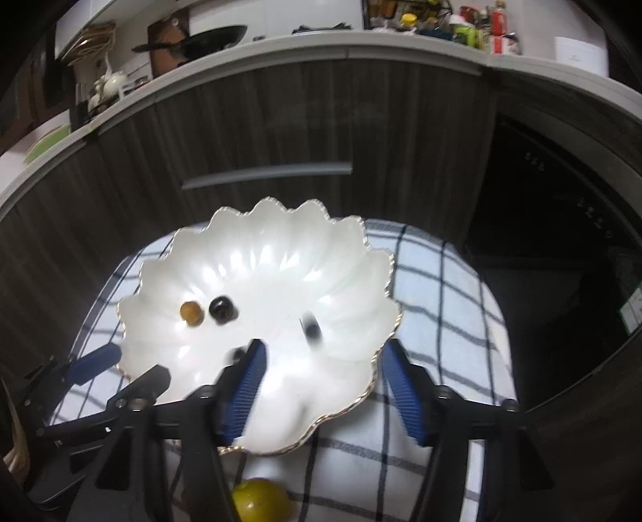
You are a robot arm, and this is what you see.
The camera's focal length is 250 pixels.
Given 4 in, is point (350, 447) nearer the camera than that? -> nope
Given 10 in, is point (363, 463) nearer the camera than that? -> yep
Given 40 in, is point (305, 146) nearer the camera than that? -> yep
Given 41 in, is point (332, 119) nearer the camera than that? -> yep
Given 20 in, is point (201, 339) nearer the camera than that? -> yep
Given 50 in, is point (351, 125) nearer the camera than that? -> yep
